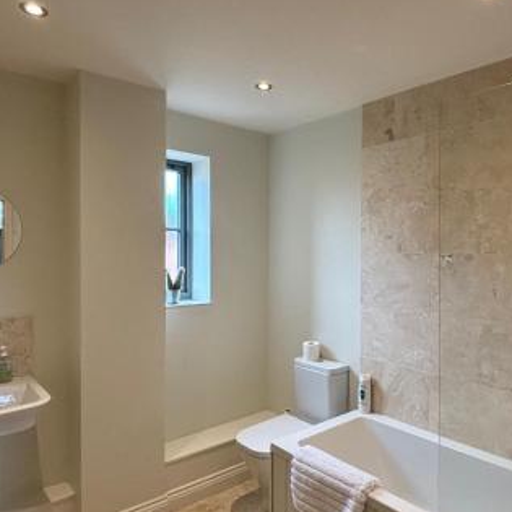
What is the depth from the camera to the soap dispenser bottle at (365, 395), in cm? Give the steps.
Edge pixels: (365, 373), (364, 412)
Actual span across the line of sight ≈ 23.7 cm
Span in pixels = √((365 − 364)² + (412 − 373)²) = 39 px
Focal length ≈ 420 px
Depth = focal length × actual span ÷ span in pixels = 420 × 23.7 ÷ 39 = 255.2 cm
